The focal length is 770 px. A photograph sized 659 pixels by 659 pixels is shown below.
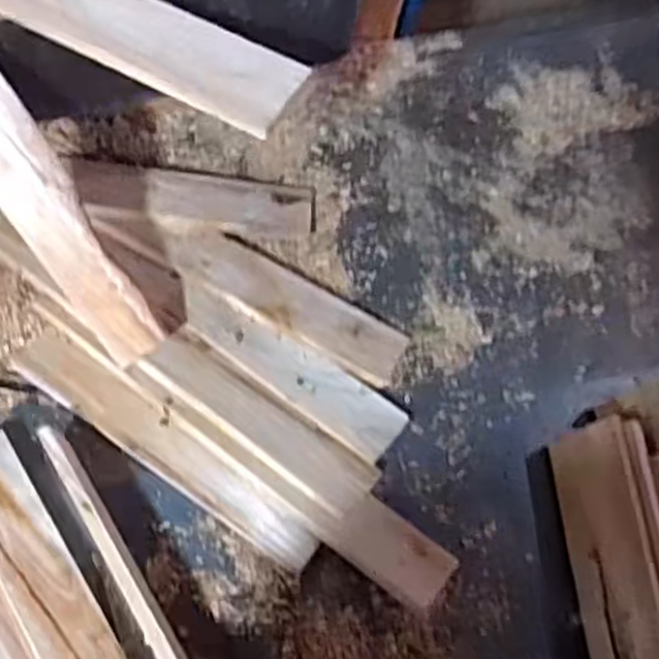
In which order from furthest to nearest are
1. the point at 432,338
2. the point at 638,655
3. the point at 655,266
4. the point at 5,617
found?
the point at 655,266, the point at 432,338, the point at 638,655, the point at 5,617

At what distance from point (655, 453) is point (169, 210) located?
528mm

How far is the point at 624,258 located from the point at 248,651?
0.590 meters

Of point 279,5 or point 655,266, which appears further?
point 655,266

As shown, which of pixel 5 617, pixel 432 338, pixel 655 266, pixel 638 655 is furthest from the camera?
pixel 655 266

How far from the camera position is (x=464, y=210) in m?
0.939

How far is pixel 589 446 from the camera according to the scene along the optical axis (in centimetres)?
76.7

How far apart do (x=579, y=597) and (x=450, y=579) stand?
0.366 ft

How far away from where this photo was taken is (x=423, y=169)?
953 mm

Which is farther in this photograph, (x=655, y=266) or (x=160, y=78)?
(x=655, y=266)

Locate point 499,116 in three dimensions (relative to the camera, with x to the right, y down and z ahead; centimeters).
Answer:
(18.4, -23.8, 100.6)

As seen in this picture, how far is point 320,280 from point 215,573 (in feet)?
1.122

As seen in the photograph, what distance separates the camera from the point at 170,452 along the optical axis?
72.3 centimetres

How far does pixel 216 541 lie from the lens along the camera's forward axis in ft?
2.334

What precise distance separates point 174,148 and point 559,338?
0.473m

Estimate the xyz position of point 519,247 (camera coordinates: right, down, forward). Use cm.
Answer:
(19.7, -8.1, 92.9)

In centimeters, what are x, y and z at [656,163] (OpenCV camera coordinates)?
(35.4, -17.7, 101.0)

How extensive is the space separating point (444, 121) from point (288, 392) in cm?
39.8

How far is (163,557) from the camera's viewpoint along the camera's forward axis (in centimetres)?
69.4

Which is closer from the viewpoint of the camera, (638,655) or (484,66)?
(638,655)

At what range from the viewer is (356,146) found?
0.957 metres

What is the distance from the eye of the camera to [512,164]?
3.218ft

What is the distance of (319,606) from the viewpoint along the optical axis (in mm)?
701
